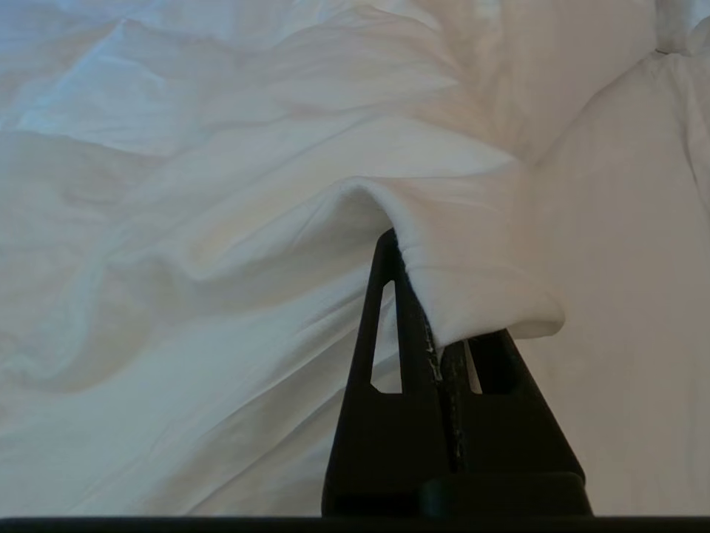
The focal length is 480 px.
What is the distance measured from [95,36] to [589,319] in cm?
82.4

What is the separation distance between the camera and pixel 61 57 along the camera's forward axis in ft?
2.41

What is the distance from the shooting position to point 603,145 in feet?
2.21

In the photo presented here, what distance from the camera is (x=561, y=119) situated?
27.02 inches

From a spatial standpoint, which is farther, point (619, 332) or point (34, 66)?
point (34, 66)

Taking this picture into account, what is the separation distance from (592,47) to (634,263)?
15.20 inches

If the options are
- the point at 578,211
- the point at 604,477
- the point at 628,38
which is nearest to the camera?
the point at 604,477

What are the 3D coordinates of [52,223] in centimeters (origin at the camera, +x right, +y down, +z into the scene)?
(-31.6, -4.4, 51.9)

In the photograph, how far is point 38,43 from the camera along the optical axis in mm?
756

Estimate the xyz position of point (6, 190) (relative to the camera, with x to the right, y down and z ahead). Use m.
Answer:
(-0.386, -0.084, 0.553)

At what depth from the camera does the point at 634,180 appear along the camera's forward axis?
0.62 meters

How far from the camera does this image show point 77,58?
733 mm

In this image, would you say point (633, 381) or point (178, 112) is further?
point (178, 112)

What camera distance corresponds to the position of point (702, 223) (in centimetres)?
57.0

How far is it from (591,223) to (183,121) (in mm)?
541

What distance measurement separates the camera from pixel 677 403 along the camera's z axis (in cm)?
42.9

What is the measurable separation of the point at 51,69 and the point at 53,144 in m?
0.19

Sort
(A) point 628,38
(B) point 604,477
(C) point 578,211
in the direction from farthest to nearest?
1. (A) point 628,38
2. (C) point 578,211
3. (B) point 604,477

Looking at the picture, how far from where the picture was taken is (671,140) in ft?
2.20

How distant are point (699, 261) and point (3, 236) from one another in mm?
767

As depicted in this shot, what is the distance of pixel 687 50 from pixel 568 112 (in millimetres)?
283

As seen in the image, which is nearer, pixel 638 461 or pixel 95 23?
pixel 638 461

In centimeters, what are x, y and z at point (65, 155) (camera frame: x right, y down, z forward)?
(-34.5, -13.2, 59.1)
